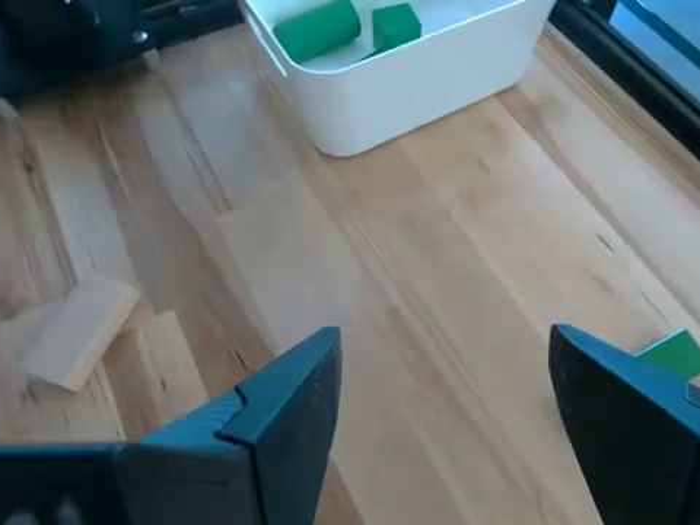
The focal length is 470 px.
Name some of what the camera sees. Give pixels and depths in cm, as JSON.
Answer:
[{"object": "small green block", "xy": [674, 355], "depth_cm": 24.1}]

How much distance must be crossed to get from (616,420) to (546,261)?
0.231m

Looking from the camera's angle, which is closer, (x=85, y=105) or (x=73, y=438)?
(x=73, y=438)

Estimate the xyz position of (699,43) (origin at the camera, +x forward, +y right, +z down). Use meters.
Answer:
(1.538, 1.246, -0.787)

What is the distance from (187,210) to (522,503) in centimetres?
26.6

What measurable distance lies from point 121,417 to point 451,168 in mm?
250

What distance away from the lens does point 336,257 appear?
30.1 centimetres

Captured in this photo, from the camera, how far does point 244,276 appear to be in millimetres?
300

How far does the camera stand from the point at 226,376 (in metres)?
0.272

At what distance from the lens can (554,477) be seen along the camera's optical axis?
23.2cm

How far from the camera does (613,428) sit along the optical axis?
7.4 cm

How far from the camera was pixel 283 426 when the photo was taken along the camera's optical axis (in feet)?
0.230

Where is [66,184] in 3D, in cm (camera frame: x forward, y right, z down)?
(34.2, -19.0, -5.3)

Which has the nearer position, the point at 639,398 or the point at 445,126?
the point at 639,398

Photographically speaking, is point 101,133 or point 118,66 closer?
point 101,133

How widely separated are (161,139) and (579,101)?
31.4 centimetres

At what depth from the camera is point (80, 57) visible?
14.28 inches

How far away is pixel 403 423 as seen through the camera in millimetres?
252
